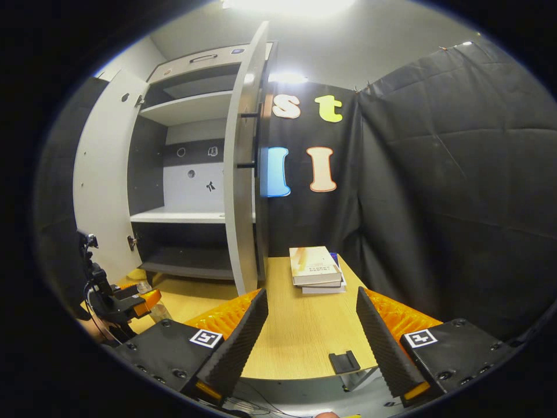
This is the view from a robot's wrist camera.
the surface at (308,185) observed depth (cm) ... 104.4
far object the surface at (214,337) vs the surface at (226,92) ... surface at (226,92)
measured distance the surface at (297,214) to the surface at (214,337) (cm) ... 98.6
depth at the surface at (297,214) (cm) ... 104.4
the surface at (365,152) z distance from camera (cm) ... 101.2
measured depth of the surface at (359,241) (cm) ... 107.4
